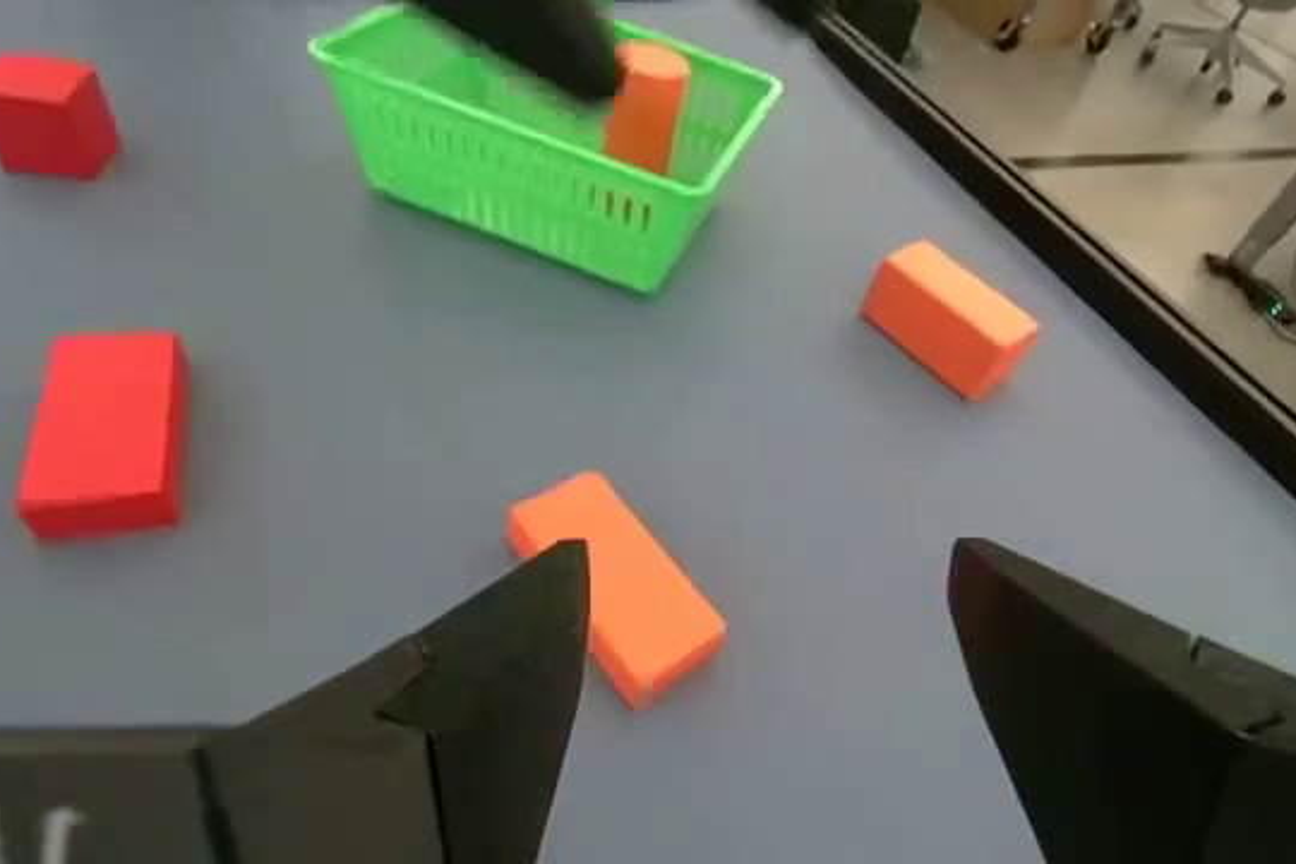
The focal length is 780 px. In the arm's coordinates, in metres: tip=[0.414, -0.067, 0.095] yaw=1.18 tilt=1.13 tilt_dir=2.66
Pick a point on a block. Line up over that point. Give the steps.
Block: pixel (615, 584)
Where the gripper would land: (666, 800)
Gap right in the image ≈ -0.017 m
Gap up in the image ≈ 0.047 m
Image right, in the arm's axes = (cos(yaw), sin(yaw)) = (cos(1.18), sin(1.18)) = (0.381, 0.925)
Image up, in the arm's axes = (-sin(yaw), cos(yaw)) = (-0.925, 0.381)
Move = gap right × image right + gap up × image up = -0.017 × (0.381, 0.925) + 0.047 × (-0.925, 0.381) = (-0.050, 0.002) m
New position = tip + move = (0.414, -0.067) + (-0.050, 0.002) = (0.364, -0.065) m
Length of the move = √((-0.050)² + 0.002²) = 0.050 m
Already lined up (within 0.02 m)? 0.050 ≥ 0.02, so no
